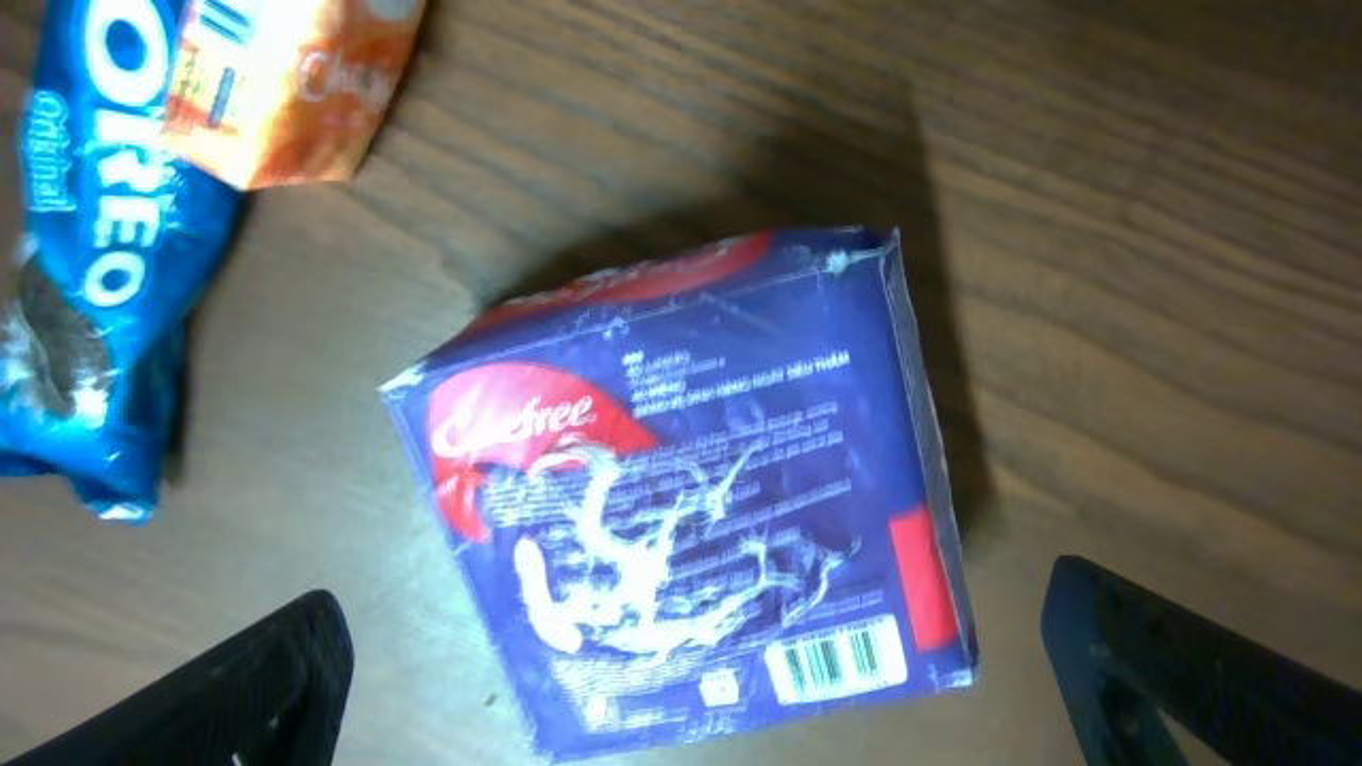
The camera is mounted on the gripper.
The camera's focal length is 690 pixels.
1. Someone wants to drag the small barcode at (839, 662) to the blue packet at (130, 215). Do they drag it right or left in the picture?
left
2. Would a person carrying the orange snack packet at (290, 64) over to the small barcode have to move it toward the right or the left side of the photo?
right
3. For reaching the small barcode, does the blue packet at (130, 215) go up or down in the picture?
down
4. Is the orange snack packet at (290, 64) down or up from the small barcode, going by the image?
up
